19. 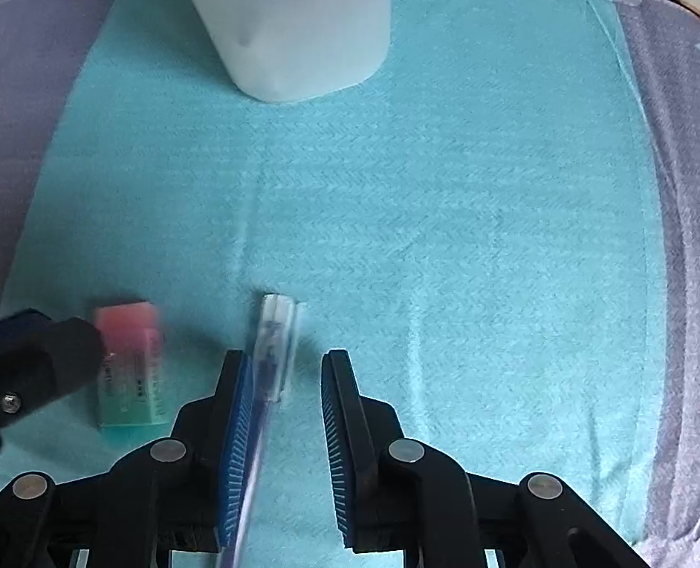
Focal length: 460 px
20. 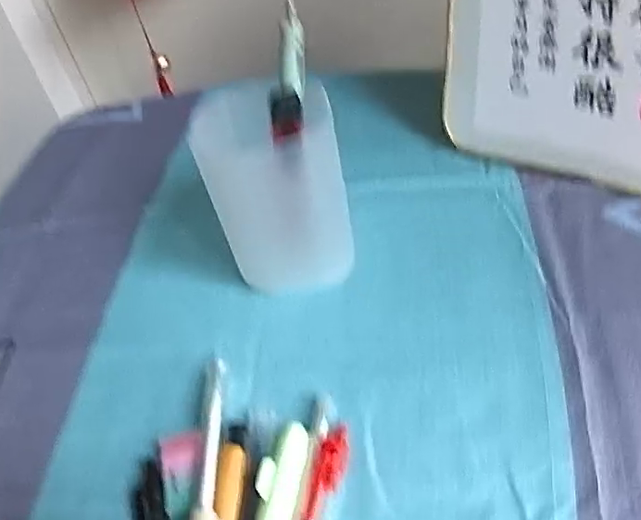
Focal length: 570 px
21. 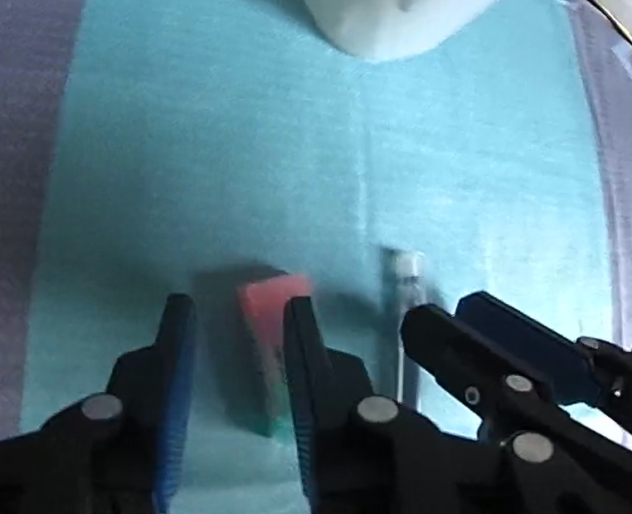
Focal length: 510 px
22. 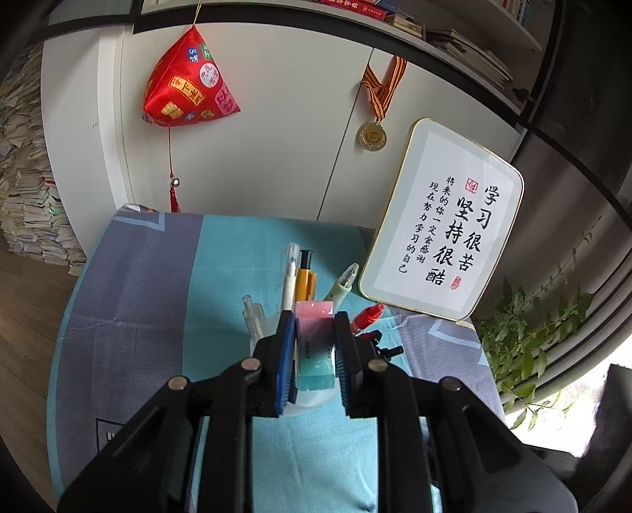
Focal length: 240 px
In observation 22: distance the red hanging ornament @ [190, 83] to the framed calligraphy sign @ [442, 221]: 41.1cm
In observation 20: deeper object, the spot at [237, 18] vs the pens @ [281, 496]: The spot at [237, 18]
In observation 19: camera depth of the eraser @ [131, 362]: 13.6cm
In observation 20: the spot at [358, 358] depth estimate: 27.5cm
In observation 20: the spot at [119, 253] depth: 36.4cm
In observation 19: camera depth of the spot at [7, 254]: 15.1cm
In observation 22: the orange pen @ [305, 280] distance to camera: 16.2cm
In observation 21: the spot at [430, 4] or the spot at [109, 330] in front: The spot at [109, 330]
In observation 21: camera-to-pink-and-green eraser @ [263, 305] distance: 14.8cm
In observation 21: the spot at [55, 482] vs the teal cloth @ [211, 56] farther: The teal cloth @ [211, 56]
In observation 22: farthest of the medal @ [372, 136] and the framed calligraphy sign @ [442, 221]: The medal
